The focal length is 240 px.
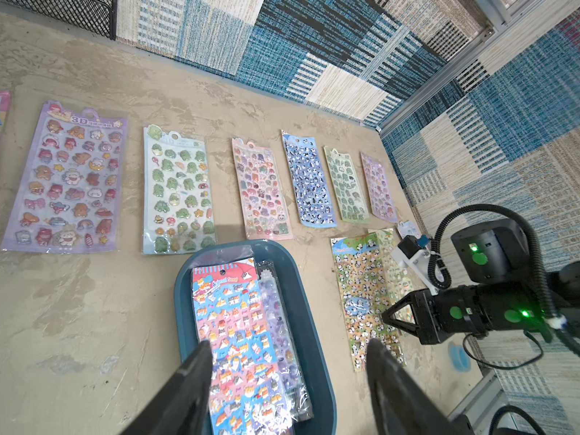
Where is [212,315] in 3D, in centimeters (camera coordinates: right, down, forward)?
(-10.0, 11.7, 31.7)

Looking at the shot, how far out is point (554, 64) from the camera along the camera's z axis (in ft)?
1.748

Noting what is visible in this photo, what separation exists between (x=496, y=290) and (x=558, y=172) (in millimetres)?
444

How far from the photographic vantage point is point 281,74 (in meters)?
0.588

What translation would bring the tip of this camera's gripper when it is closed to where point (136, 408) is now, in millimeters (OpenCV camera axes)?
(-159, 136, 159)

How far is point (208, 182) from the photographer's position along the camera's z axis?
1.308 ft

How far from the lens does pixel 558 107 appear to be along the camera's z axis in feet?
1.737

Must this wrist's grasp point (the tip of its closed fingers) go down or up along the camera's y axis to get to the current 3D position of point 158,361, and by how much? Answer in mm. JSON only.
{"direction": "down", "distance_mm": 104}

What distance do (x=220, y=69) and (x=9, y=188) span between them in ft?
1.374

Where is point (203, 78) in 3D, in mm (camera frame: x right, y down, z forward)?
(-178, -267, 492)

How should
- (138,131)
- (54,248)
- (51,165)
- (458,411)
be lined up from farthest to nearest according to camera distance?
(458,411) → (138,131) → (51,165) → (54,248)

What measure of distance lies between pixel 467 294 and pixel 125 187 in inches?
19.04

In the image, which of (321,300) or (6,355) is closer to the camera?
(6,355)

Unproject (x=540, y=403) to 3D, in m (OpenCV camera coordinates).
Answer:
(0.570, 0.395, 0.560)

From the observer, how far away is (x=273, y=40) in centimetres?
51.5

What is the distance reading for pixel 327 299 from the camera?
439 millimetres

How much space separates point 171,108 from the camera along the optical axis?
42.2cm

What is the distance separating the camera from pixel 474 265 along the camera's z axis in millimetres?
292

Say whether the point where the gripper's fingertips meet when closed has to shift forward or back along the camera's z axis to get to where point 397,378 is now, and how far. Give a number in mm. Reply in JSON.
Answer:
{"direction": "back", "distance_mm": 23}

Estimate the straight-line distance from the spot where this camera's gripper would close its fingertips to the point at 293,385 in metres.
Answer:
0.281

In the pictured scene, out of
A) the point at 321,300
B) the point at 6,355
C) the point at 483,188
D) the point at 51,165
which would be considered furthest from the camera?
the point at 483,188

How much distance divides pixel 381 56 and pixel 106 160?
2.124ft

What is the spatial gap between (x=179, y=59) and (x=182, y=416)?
1.951 ft

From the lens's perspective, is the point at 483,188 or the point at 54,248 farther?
the point at 483,188

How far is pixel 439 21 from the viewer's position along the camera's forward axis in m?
0.568

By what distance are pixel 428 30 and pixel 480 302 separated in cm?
60.4
